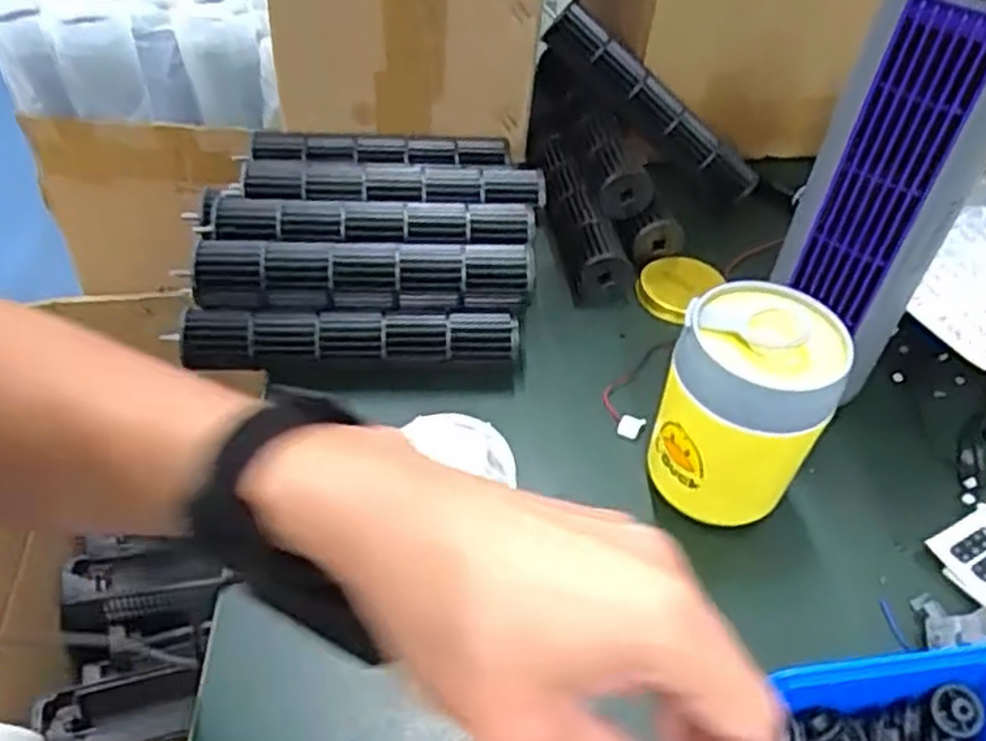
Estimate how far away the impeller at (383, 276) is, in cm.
58.0
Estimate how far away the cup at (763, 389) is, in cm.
49.4
